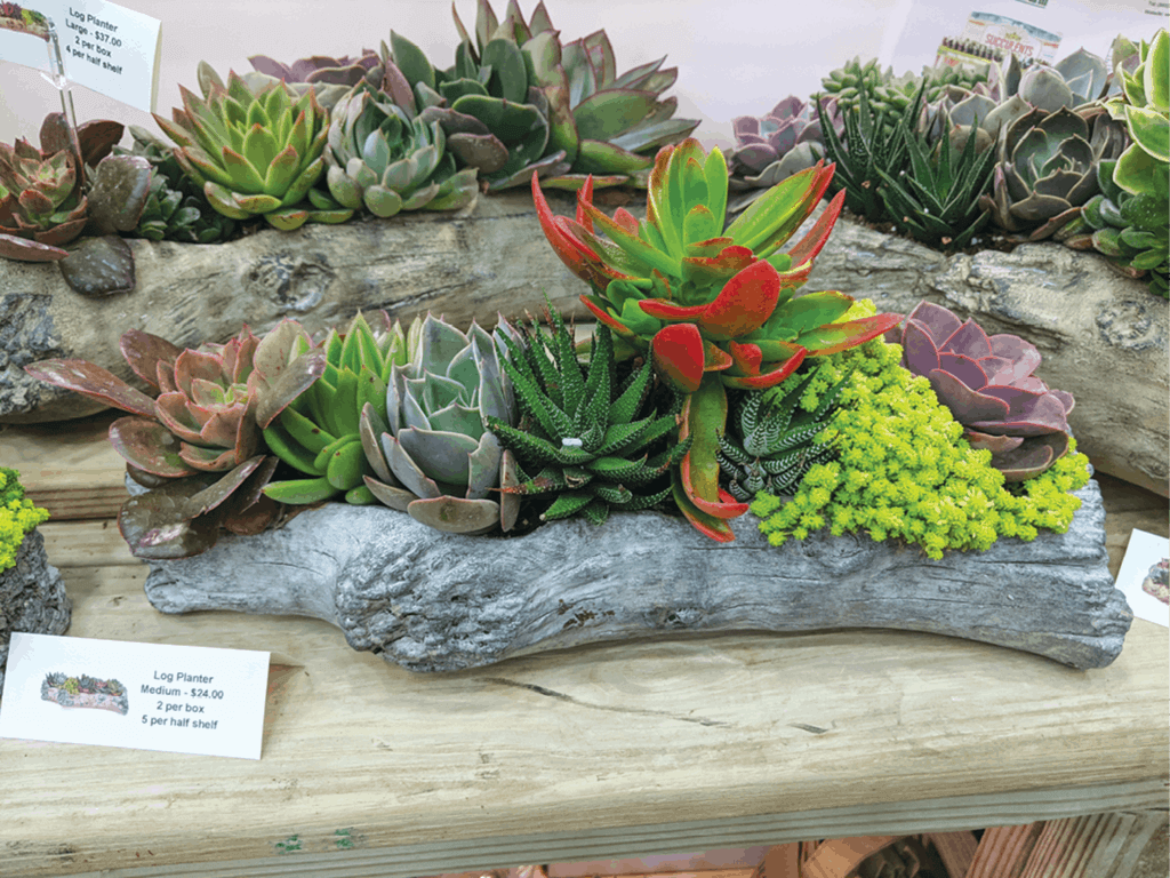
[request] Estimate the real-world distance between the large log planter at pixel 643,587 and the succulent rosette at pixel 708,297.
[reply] approximately 109 millimeters
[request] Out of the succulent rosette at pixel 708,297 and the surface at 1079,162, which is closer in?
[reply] the succulent rosette at pixel 708,297
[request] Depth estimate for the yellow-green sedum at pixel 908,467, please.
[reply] approximately 366 millimeters
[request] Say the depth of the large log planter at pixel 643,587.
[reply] approximately 373 millimeters
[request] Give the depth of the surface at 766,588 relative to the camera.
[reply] approximately 381 millimeters
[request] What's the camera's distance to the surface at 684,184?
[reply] approximately 364 millimeters
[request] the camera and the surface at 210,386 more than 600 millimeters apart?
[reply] no
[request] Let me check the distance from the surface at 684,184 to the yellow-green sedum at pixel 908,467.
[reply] approximately 131 millimeters
